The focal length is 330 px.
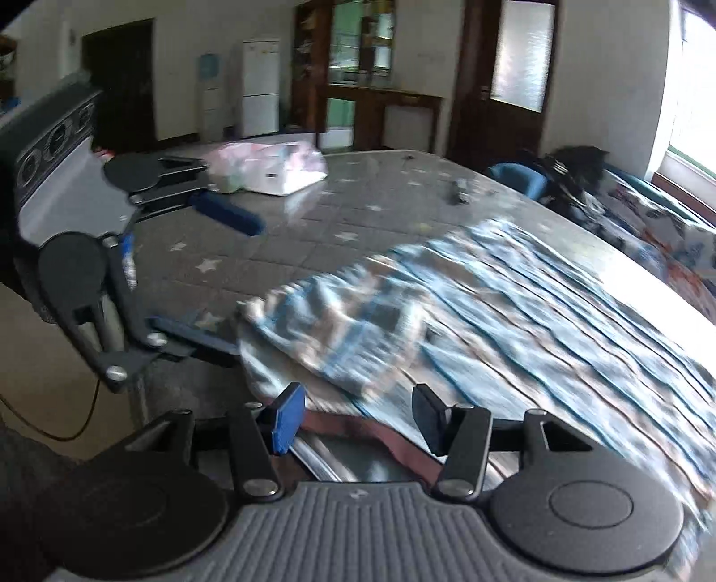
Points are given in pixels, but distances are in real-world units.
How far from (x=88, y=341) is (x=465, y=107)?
9.425 feet

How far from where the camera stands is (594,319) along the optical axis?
0.29 metres

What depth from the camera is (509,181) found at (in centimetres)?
130.6

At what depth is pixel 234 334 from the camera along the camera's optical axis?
243 millimetres

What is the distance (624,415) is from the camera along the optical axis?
0.20 meters

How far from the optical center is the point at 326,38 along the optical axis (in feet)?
10.61

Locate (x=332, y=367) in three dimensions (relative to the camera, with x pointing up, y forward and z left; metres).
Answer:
(-0.035, 0.214, 0.016)

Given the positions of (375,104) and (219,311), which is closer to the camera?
(219,311)

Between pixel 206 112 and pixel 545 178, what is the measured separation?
4110mm

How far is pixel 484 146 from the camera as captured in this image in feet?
7.46

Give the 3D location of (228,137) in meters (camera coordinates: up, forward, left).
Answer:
(2.350, 3.821, 1.728)

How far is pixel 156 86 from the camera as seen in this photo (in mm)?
3060

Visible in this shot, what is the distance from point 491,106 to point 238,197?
2486mm

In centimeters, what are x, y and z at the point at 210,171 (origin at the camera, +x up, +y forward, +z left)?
(22.3, 45.9, 23.0)

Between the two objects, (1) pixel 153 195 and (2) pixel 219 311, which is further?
(2) pixel 219 311

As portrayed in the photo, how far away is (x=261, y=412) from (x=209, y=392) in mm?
132

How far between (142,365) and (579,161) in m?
2.08

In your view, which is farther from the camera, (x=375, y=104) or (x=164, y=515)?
(x=375, y=104)

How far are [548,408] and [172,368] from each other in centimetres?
27.3

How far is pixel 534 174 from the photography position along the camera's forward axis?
1288 millimetres

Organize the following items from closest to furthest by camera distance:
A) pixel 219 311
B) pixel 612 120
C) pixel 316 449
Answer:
pixel 316 449, pixel 219 311, pixel 612 120

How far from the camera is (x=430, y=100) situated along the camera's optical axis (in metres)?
2.25

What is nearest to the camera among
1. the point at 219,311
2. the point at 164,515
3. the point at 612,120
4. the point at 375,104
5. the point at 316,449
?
the point at 164,515
